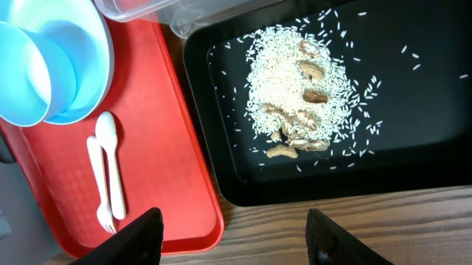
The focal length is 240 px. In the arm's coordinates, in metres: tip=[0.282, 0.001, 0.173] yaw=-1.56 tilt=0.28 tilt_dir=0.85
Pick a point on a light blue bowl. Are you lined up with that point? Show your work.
Light blue bowl: at (38, 87)
Going straight down, the gripper lands at: (269, 126)
Error right in the image ≈ -0.316 m
Error up in the image ≈ 0.036 m
Image right, in the arm's axes = (cos(yaw), sin(yaw)) = (cos(-1.56), sin(-1.56)) = (0.011, -1.000)
Image up, in the arm's axes = (-sin(yaw), cos(yaw)) = (1.000, 0.011)
Move = error right · image right + error up · image up = -0.316 · (0.011, -1.000) + 0.036 · (1.000, 0.011) = (0.033, 0.316) m
New position = tip + move = (0.282, 0.001) + (0.033, 0.316) = (0.315, 0.317) m
Length of the move = √(0.033² + 0.316²) = 0.318 m
Lined up (within 0.02 m)? 0.318 ≥ 0.02, so no
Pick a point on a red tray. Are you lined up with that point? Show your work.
Red tray: at (166, 180)
Going straight down, the gripper lands at: (269, 126)
Error right in the image ≈ -0.133 m
Error up in the image ≈ -0.083 m
Image right, in the arm's axes = (cos(yaw), sin(yaw)) = (cos(-1.56), sin(-1.56)) = (0.011, -1.000)
Image up, in the arm's axes = (-sin(yaw), cos(yaw)) = (1.000, 0.011)
Move = error right · image right + error up · image up = -0.133 · (0.011, -1.000) + (-0.083) · (1.000, 0.011) = (-0.084, 0.132) m
New position = tip + move = (0.282, 0.001) + (-0.084, 0.132) = (0.198, 0.133) m
Length of the move = √((-0.084)² + 0.132²) = 0.156 m
Lined up (within 0.02 m)? 0.156 ≥ 0.02, so no
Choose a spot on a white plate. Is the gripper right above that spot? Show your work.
White plate: at (68, 20)
Going straight down, the gripper lands at: (269, 126)
Error right in the image ≈ -0.249 m
Error up in the image ≈ 0.119 m
Image right, in the arm's axes = (cos(yaw), sin(yaw)) = (cos(-1.56), sin(-1.56)) = (0.011, -1.000)
Image up, in the arm's axes = (-sin(yaw), cos(yaw)) = (1.000, 0.011)
Move = error right · image right + error up · image up = -0.249 · (0.011, -1.000) + 0.119 · (1.000, 0.011) = (0.116, 0.250) m
New position = tip + move = (0.282, 0.001) + (0.116, 0.250) = (0.398, 0.251) m
Length of the move = √(0.116² + 0.250²) = 0.276 m
Lined up (within 0.02 m)? 0.276 ≥ 0.02, so no
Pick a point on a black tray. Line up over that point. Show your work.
Black tray: at (420, 159)
Going straight down, the gripper lands at: (269, 126)
Error right in the image ≈ 0.152 m
Error up in the image ≈ -0.025 m
Image right, in the arm's axes = (cos(yaw), sin(yaw)) = (cos(-1.56), sin(-1.56)) = (0.011, -1.000)
Image up, in the arm's axes = (-sin(yaw), cos(yaw)) = (1.000, 0.011)
Move = error right · image right + error up · image up = 0.152 · (0.011, -1.000) + (-0.025) · (1.000, 0.011) = (-0.023, -0.152) m
New position = tip + move = (0.282, 0.001) + (-0.023, -0.152) = (0.259, -0.151) m
Length of the move = √((-0.023)² + (-0.152)²) = 0.154 m
Lined up already (within 0.02 m)? 0.154 ≥ 0.02, so no
